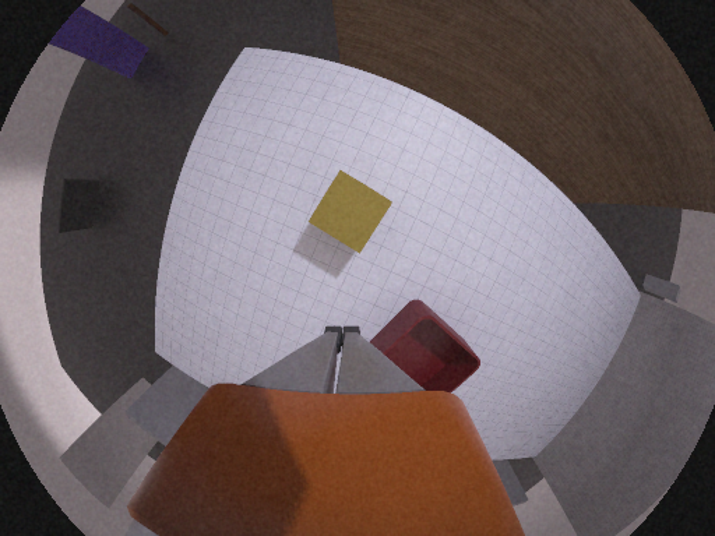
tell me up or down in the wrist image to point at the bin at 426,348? down
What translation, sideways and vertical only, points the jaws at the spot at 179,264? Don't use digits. eleven inches left, zero inches up
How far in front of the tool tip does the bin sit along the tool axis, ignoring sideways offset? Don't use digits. seven inches
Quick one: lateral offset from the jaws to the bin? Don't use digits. four inches right
